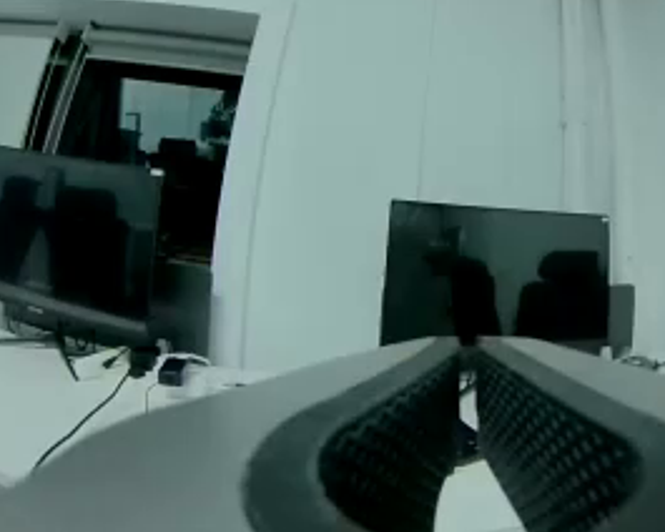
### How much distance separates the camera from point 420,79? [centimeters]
108.5 cm

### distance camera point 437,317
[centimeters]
89.9 cm

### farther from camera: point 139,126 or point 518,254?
point 139,126

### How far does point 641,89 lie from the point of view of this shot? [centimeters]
105.6 cm

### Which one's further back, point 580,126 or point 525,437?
point 580,126

